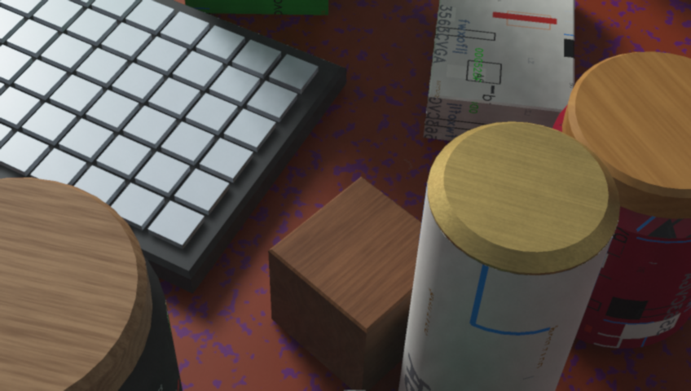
Operator: Would you say the spot at pixel column 309, row 58 sits under 800 millimetres away from the camera? (Y/N)
Robot: Y.
Operator: How far apart are the can at column 506, row 259 and the block at column 349, row 283 in real space, point to point (mm)? No need to be exact. Number only.
Robot: 103
Operator: In three-dimensional space, how far apart are the spot at pixel column 398, row 98 and the spot at pixel column 102, row 72 (mm)? No need to be exact. Number only.
Robot: 133
Operator: Is it the block at column 349, row 283 or the can at column 506, row 259 that's closer to the camera?
Robot: can
Operator: I want to know how far the spot at pixel column 134, row 333 is from the camera. [mm] No need to be exact. Number only.
Robot: 252
